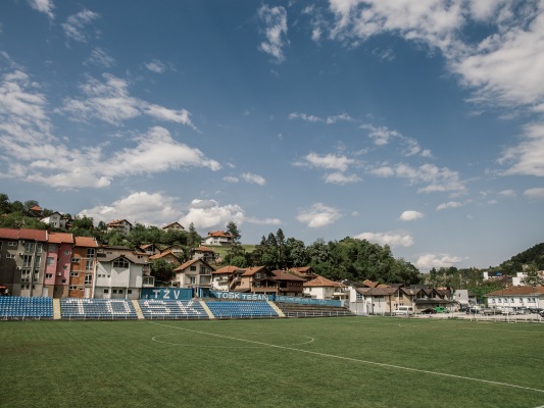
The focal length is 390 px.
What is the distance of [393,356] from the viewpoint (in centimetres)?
2293

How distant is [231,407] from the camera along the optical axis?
12066 millimetres

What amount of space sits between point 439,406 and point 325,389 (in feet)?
13.4

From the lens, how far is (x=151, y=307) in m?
54.5

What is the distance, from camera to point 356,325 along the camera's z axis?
4735cm

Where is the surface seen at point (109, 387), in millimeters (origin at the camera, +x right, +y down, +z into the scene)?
(-6055, 6843, 14356)

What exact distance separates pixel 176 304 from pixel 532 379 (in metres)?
49.0

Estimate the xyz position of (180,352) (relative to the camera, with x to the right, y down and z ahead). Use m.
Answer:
(-5.55, 8.98, 23.25)

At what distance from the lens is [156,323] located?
44226 mm

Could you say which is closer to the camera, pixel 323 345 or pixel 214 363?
pixel 214 363

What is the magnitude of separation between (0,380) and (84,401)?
512 cm

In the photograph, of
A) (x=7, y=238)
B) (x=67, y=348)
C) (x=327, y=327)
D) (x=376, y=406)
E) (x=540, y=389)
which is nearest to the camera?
(x=376, y=406)

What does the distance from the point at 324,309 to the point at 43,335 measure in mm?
48520

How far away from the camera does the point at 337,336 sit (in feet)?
114

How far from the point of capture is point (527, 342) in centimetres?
2994

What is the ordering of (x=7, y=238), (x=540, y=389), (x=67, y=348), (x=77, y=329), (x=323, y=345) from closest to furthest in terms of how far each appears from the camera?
(x=540, y=389), (x=67, y=348), (x=323, y=345), (x=77, y=329), (x=7, y=238)

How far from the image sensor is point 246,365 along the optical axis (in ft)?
63.3

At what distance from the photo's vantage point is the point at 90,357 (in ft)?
67.9

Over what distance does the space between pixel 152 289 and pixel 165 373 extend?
51.1 m

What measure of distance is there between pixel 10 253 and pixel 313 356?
201 ft

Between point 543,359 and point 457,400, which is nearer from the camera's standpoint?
point 457,400

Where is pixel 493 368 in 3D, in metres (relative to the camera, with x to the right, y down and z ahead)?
(10.98, 8.18, 19.10)
